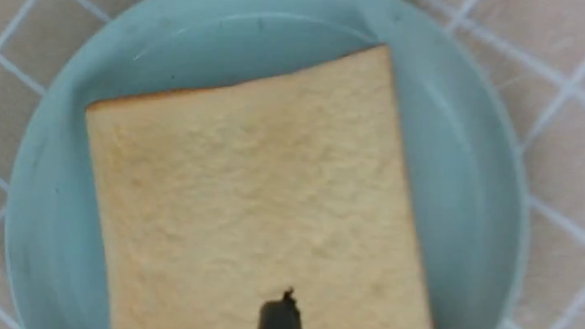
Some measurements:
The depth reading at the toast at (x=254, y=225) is 25.0 centimeters.
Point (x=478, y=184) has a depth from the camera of 27.3 centimeters.
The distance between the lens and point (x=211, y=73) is 28.8 centimeters.
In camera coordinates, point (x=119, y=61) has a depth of 29.2 centimeters.
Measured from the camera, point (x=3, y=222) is 29.4 centimeters away.
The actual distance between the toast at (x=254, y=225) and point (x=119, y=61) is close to 9.2 centimeters.
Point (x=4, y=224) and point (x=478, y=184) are 18.3 centimeters apart.
